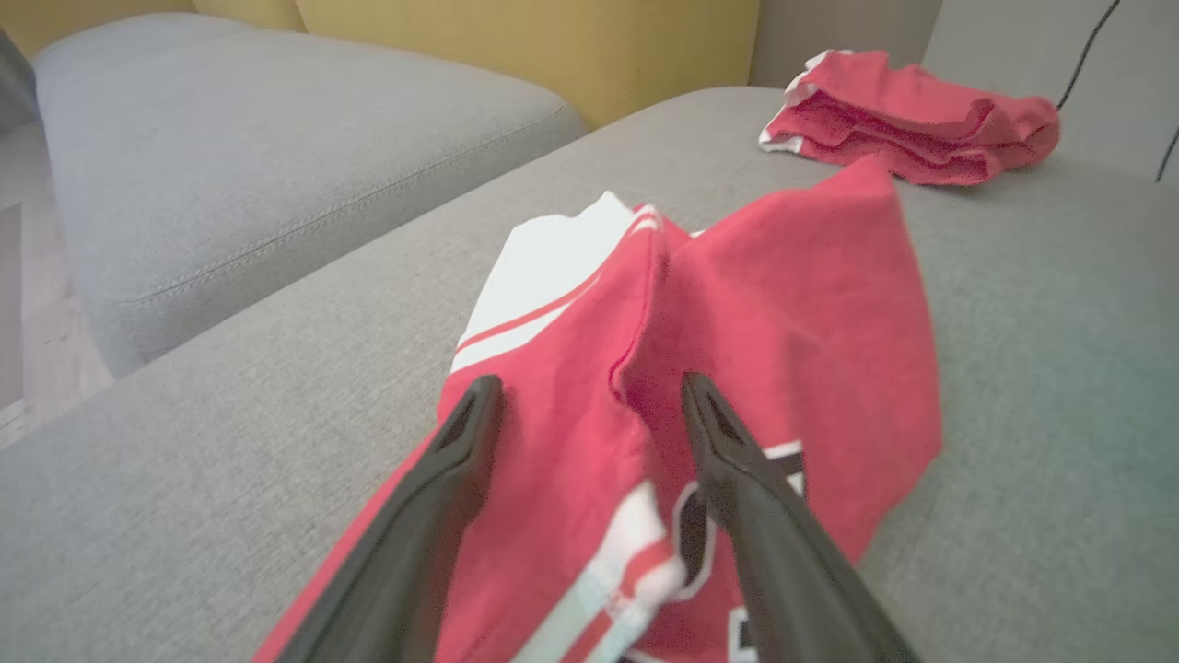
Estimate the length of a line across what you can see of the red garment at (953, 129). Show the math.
True size ≈ 18.4 cm
Edge pixels: (786, 92), (1050, 151)
Apparent size = √((1050 - 786)² + (151 - 92)²) = 271 px
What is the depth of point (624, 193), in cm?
28.9
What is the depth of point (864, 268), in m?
0.132
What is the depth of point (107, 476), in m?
0.169
